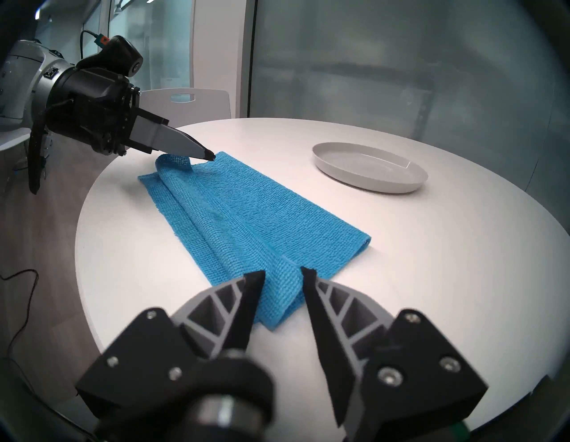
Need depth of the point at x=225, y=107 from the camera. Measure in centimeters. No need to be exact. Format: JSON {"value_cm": 105}
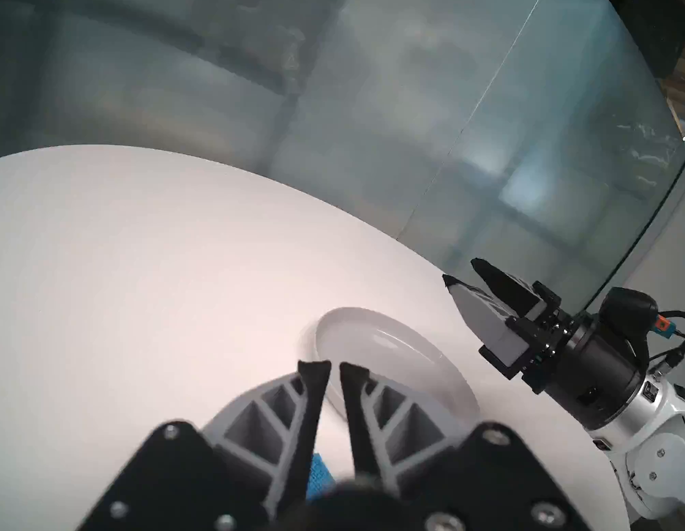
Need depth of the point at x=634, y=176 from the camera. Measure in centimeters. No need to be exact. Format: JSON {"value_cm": 128}
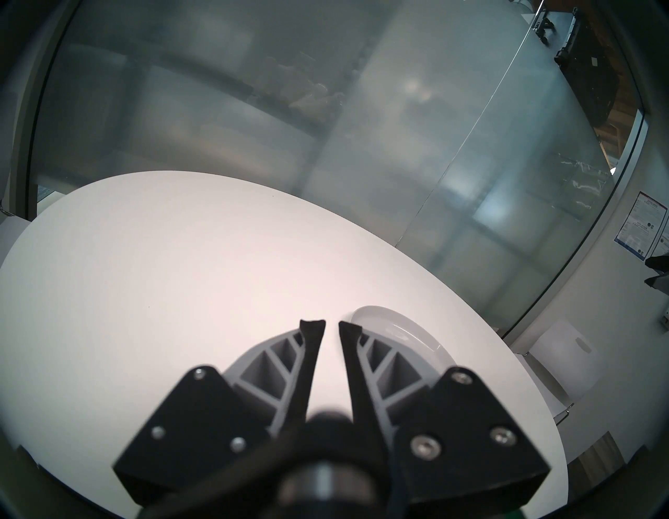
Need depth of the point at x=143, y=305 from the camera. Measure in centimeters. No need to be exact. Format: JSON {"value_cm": 21}
